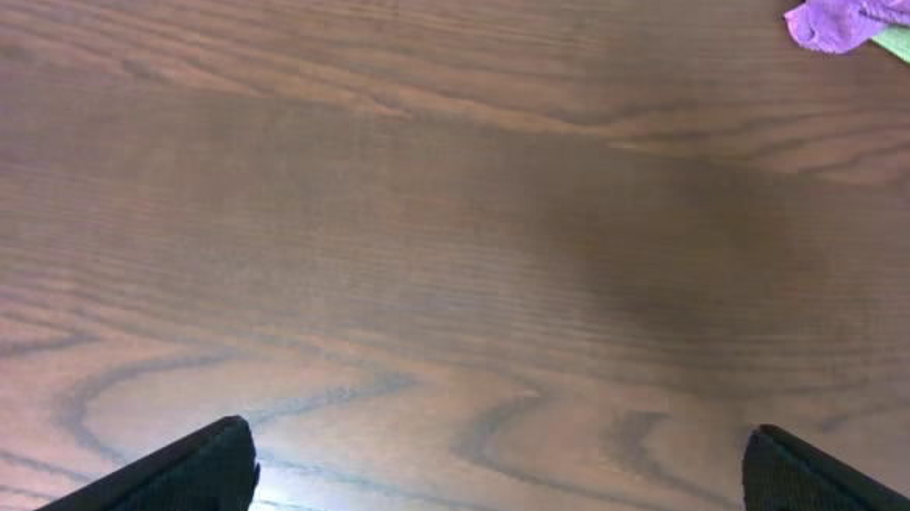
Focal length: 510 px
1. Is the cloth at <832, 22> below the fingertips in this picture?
No.
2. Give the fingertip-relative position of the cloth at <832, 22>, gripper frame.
Move 25.4 cm right, 8.9 cm up and 35.4 cm forward.
